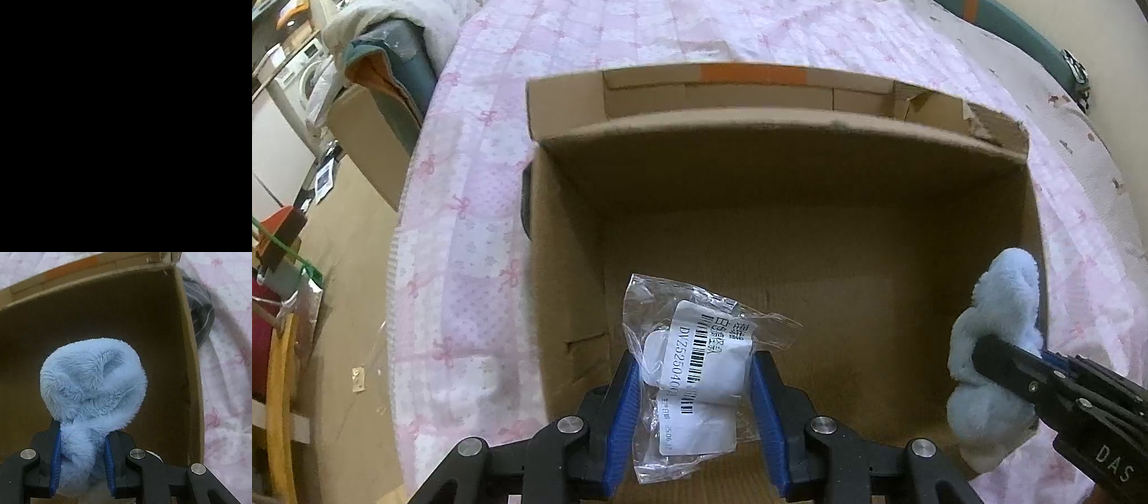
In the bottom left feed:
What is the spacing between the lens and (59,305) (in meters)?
0.17

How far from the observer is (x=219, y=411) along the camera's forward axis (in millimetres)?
225

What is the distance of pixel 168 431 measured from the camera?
8.34 inches

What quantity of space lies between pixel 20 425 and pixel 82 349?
0.712 feet

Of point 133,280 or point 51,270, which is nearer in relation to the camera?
point 133,280

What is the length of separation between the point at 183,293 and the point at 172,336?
0.10 meters

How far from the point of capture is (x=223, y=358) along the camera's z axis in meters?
0.25

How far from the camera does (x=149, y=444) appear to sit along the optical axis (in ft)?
0.70

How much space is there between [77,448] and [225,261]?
0.40 m

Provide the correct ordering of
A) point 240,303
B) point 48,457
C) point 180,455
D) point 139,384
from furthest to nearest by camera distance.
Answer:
point 240,303, point 180,455, point 139,384, point 48,457

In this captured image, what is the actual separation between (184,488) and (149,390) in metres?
0.15

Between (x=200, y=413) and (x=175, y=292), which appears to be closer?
(x=200, y=413)

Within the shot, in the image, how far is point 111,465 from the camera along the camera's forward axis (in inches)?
3.01

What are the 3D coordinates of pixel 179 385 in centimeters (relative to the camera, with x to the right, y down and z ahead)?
(5.9, 0.9, 21.6)

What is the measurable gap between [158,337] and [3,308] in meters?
0.17

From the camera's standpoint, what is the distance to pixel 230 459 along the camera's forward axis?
19.2cm

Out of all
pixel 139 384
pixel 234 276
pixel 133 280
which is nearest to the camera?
pixel 139 384

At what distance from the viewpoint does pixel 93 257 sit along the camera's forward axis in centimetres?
28.1

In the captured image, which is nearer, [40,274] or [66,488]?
[66,488]

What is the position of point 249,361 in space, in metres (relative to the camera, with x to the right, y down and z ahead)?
(0.165, -0.018, 0.228)

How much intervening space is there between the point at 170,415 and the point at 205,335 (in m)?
0.11

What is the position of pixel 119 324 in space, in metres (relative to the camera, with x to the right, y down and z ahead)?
(-0.007, -0.062, 0.229)

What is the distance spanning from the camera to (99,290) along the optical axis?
150 millimetres
